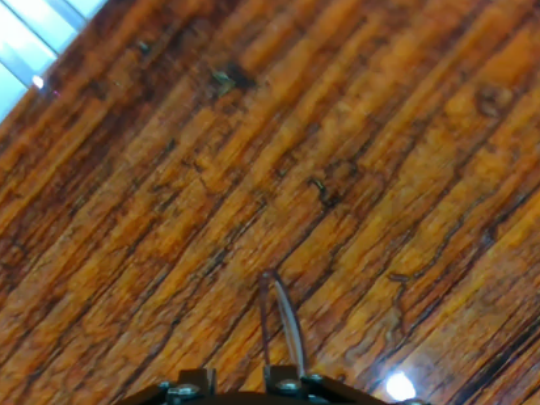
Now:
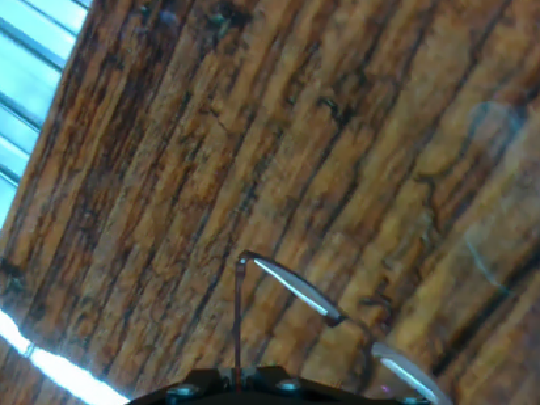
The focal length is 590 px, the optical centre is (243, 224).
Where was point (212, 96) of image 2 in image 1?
[200, 150]
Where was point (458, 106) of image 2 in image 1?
[438, 215]
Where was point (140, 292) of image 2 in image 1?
[58, 353]
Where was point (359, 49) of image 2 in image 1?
[356, 140]
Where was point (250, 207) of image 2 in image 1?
[215, 274]
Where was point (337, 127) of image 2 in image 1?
[322, 210]
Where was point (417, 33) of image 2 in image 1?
[411, 139]
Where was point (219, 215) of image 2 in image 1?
[177, 277]
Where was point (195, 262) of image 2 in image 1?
[137, 326]
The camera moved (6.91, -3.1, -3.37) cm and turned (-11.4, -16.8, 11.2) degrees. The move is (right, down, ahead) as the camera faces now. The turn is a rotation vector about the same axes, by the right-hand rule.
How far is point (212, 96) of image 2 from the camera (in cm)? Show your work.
Match in image 1: (200, 150)
Lens distortion: small
Without the rotation = (200, 150) rotated by (11.4, 16.8, -11.2) degrees = (350, 16)
Disparity in x = 350 - 212 = 138 px
Pixels from centre = 350 - 243 = 107 px
Depth = (focal length · move right - pixels from centre · move ahead) / disparity = (590 · 6.91 - 107 · (-3.37)) / 138 = (4076.9 - (-360.59)) / 138 = 4437.49 / 138 = 32.2 cm
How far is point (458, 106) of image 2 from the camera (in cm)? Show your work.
Match in image 1: (438, 215)
Lens distortion: small
Without the rotation = (438, 215) rotated by (11.4, 16.8, -11.2) degrees = (648, 19)
Disparity in x = 648 - 458 = 190 px
Pixels from centre = 648 - 243 = 405 px
Depth = (focal length · move right - pixels from centre · move ahead) / disparity = (590 · 6.91 - 405 · (-3.37)) / 190 = (4076.9 - (-1364.85)) / 190 = 5441.75 / 190 = 28.6 cm
